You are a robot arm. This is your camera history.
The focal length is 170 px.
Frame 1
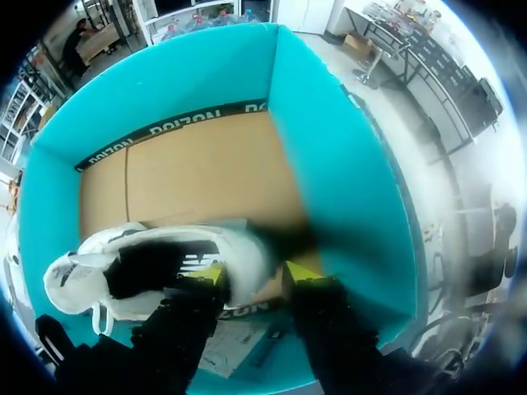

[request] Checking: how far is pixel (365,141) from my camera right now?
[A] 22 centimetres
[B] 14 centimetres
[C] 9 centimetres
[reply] C
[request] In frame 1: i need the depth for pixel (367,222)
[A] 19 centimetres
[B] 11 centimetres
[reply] B
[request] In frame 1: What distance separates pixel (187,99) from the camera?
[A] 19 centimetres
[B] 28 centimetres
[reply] A
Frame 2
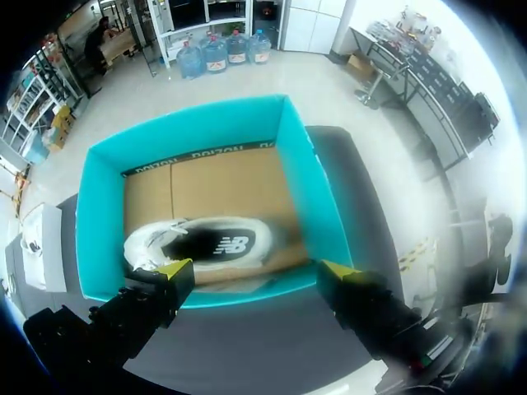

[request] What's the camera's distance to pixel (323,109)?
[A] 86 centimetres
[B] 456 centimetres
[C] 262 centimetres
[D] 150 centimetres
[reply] D
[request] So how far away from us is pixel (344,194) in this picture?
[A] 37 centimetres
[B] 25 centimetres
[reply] A
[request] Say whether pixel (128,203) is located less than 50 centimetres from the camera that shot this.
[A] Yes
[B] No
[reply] A
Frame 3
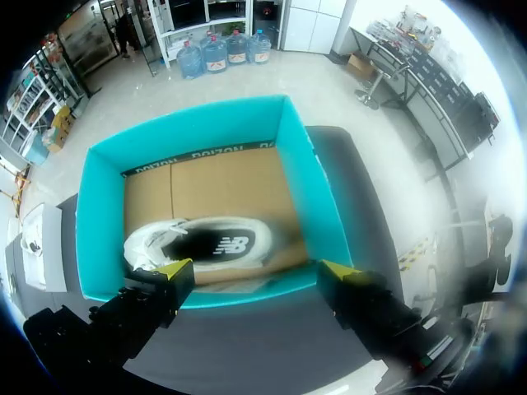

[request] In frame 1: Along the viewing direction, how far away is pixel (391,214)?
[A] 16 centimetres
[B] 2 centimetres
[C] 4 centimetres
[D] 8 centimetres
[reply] D
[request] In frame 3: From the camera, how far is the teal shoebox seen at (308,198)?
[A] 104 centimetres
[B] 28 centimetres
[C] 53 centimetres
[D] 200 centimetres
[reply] B
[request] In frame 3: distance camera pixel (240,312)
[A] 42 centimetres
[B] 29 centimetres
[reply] B
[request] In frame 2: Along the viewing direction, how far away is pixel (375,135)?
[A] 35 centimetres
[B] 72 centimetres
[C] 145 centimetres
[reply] C
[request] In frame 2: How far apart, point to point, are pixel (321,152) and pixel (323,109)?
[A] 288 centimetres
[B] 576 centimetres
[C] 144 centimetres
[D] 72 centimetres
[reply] C
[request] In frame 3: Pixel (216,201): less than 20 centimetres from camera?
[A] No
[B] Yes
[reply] A
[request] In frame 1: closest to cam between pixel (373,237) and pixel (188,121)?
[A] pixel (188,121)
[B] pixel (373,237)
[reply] B
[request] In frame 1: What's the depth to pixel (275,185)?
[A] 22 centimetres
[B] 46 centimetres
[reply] A
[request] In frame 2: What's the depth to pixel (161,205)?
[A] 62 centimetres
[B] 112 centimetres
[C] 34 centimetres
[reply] C
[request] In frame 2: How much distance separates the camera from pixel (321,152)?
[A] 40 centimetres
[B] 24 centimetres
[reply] A
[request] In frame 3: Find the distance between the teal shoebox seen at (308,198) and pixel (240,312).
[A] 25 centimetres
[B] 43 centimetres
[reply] A
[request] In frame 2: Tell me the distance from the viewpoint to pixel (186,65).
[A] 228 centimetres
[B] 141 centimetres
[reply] B
